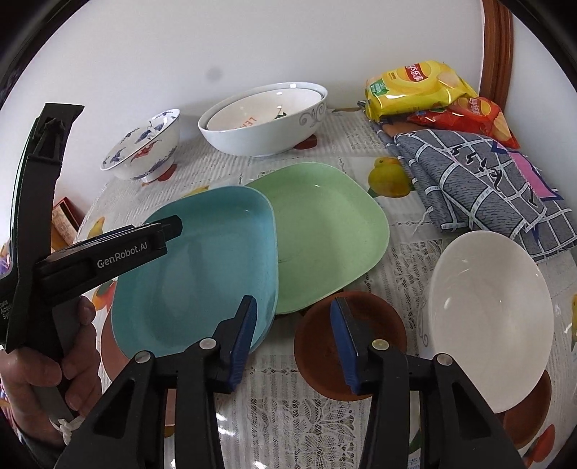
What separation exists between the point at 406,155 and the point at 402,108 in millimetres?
116

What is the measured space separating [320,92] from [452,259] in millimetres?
300

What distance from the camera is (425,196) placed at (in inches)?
7.84

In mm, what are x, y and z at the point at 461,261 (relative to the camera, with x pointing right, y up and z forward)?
(113, -10, 118)

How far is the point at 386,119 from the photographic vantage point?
297 mm

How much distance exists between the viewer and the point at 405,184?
227mm

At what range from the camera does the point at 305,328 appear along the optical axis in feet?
0.45

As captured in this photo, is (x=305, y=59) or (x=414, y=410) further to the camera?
(x=305, y=59)

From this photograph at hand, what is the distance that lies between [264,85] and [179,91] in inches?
7.06

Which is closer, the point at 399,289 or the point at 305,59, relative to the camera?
the point at 399,289

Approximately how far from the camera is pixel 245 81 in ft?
1.09

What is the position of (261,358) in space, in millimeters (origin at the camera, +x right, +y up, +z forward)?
(-24, -85, 154)

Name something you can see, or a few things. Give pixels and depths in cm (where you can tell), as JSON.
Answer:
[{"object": "small brown saucer", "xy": [317, 346], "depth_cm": 13.8}, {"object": "white bowl", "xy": [490, 317]}, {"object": "green plate", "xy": [324, 231], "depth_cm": 20.8}, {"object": "blue plate", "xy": [201, 267], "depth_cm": 17.1}]

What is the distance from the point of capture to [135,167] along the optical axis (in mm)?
270

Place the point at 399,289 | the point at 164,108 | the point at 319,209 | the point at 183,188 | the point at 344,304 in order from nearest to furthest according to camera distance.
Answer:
the point at 344,304, the point at 399,289, the point at 319,209, the point at 183,188, the point at 164,108

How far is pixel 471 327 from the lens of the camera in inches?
5.20

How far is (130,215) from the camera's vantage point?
0.952 ft

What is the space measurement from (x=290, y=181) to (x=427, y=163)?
0.14 m
